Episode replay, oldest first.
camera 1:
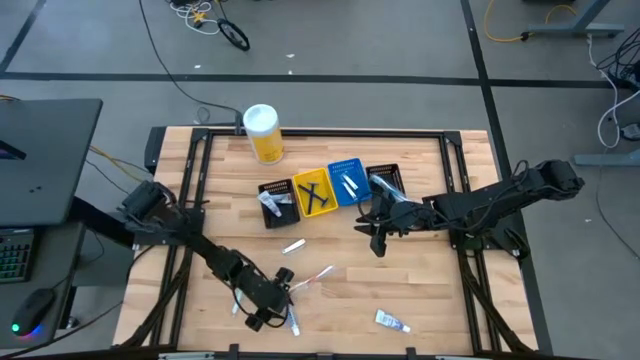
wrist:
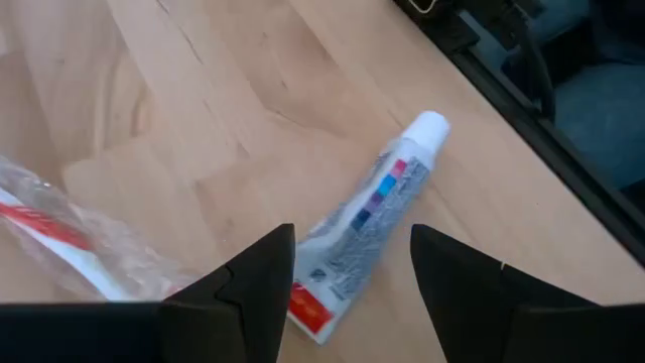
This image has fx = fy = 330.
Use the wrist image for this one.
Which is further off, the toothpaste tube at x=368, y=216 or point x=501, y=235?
point x=501, y=235

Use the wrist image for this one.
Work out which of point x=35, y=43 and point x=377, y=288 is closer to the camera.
point x=377, y=288

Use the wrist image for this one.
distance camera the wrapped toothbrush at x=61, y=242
approx. 12 centimetres

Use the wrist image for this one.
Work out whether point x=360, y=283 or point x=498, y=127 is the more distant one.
point x=498, y=127

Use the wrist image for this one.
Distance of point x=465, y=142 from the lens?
approx. 16 centimetres

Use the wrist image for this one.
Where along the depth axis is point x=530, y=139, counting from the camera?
approx. 16 centimetres

